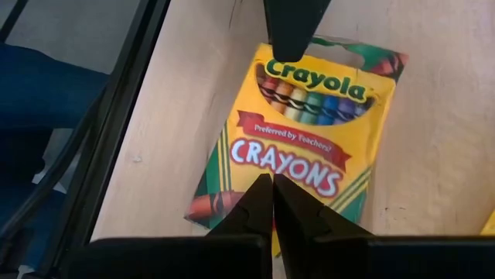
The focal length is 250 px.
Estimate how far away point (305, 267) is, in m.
0.064
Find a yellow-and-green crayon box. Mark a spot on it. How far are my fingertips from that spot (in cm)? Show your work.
Where the fingertips would meet: at (276, 182), depth: about 10.9 cm
Yellow-and-green crayon box: at (302, 132), depth: about 11.4 cm
Ahead = object depth - fingertip depth = 11.4 - 10.9 = 0.5 cm
Right of the fingertips: about 1.2 cm
Down from the fingertips: about -2.2 cm
Total distance = sqrt(ahead^2 + right^2 + down^2) = sqrt(0.5^2 + 1.2^2 + (-2.2)^2) = 2.6 cm
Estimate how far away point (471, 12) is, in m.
0.137
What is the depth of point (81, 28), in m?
1.263
